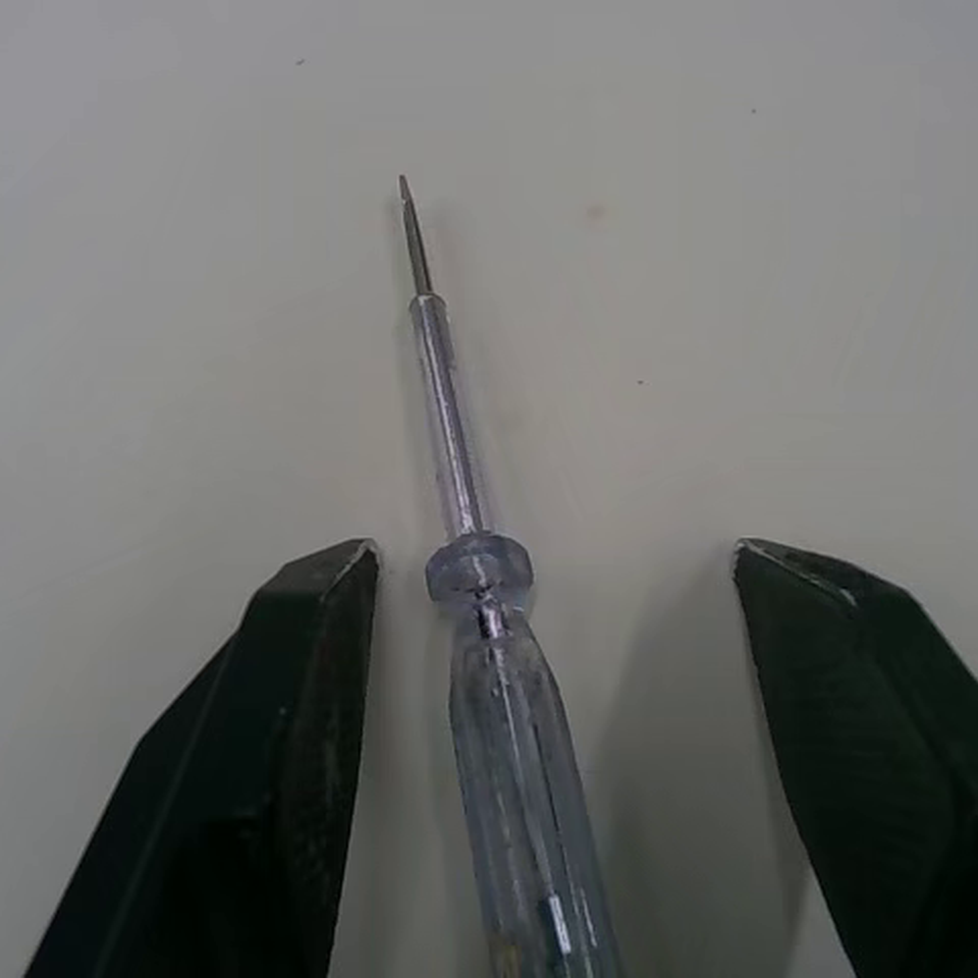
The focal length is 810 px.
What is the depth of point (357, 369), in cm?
11.6
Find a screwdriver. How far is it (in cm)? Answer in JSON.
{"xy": [522, 793], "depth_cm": 8.6}
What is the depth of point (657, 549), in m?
0.10
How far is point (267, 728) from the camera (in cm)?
6.4
